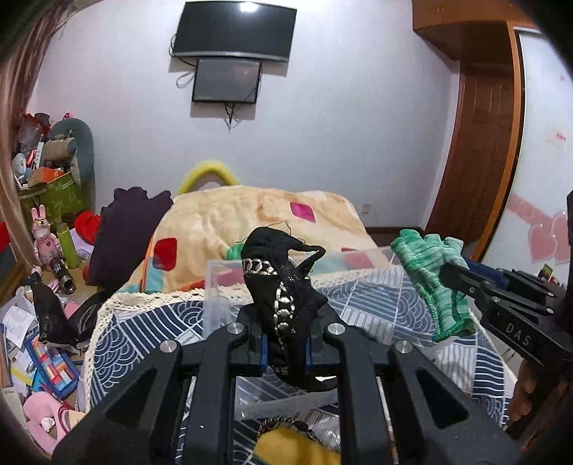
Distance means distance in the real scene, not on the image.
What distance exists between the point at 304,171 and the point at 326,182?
0.20 meters

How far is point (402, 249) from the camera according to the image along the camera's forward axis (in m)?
0.17

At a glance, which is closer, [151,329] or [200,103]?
[151,329]

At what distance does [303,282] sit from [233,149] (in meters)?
1.41

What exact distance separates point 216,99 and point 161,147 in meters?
0.47

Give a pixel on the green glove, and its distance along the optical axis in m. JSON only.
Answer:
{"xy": [430, 279], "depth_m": 0.150}

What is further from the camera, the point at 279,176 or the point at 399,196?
the point at 399,196

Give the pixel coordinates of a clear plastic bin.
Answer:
(222, 286)

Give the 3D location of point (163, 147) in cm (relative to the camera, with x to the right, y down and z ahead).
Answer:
(-80.2, -54.4, 119.5)

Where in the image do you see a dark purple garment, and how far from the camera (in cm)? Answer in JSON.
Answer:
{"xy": [125, 233], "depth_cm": 51.2}

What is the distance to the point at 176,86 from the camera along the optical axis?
1020 mm

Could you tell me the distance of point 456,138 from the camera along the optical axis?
5.062 ft

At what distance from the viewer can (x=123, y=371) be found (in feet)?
0.51

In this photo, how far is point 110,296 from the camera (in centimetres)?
46.3

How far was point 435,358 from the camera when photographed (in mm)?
195

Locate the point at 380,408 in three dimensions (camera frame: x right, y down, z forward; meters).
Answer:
(0.025, 0.047, 0.040)

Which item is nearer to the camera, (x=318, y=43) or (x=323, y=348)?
(x=323, y=348)

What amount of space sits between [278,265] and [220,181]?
140.6cm

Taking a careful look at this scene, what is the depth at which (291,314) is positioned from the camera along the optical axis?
0.284ft

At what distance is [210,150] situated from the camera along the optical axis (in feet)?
4.26
